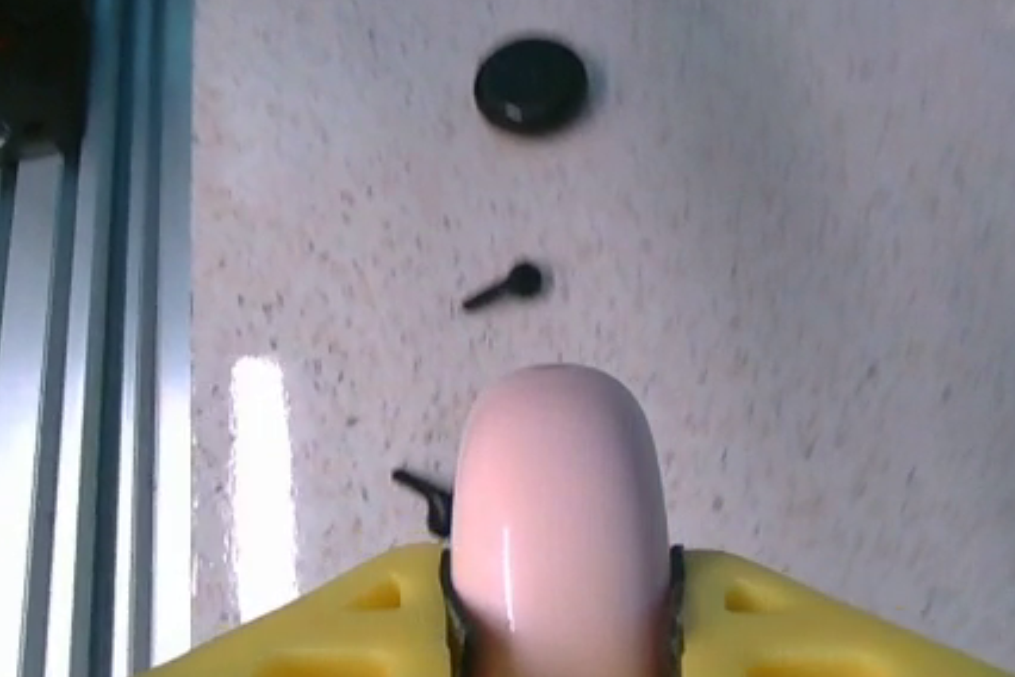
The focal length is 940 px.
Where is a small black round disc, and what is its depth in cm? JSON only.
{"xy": [534, 79], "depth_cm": 39.2}
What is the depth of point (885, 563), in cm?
30.7
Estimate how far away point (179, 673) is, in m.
0.067
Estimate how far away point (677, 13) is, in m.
0.423
